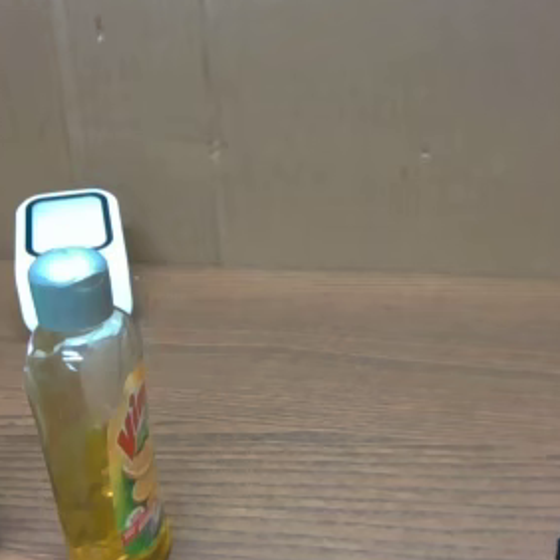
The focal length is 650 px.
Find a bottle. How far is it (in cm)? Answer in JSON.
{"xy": [86, 368], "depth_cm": 25.1}
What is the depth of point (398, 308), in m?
0.55
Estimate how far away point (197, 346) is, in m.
0.51
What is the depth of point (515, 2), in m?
0.51
